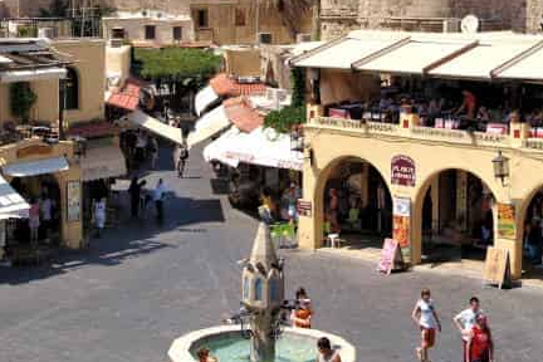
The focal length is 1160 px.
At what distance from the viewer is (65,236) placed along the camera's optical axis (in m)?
27.0

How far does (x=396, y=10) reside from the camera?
41.9m

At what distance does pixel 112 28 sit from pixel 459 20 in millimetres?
30318

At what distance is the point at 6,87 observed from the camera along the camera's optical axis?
1099 inches

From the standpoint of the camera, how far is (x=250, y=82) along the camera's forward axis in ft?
152

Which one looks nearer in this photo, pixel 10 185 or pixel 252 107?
pixel 10 185

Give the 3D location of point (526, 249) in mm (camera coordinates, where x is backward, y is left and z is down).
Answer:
(-25145, -5300, 1407)

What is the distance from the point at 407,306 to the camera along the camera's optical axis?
2227 centimetres

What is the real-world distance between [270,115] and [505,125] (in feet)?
27.8

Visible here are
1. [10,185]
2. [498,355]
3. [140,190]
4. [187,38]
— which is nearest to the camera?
[498,355]

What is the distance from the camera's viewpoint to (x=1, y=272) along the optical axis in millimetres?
24410

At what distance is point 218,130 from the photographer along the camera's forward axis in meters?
34.6

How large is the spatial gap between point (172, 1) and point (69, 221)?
4622 cm

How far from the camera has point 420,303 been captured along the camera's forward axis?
1839cm

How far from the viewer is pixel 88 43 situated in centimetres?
3182

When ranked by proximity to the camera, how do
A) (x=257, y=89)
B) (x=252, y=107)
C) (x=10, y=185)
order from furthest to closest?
(x=257, y=89) > (x=252, y=107) > (x=10, y=185)

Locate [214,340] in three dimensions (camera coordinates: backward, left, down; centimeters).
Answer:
(-1749, 86, 236)

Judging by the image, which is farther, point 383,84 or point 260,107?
point 260,107

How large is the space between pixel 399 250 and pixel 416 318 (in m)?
6.82

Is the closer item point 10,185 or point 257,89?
point 10,185

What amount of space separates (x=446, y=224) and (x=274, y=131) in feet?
17.4

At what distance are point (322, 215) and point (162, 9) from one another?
4656cm

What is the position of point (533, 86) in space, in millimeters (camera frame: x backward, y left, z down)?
(-26415, -5806, -2135)
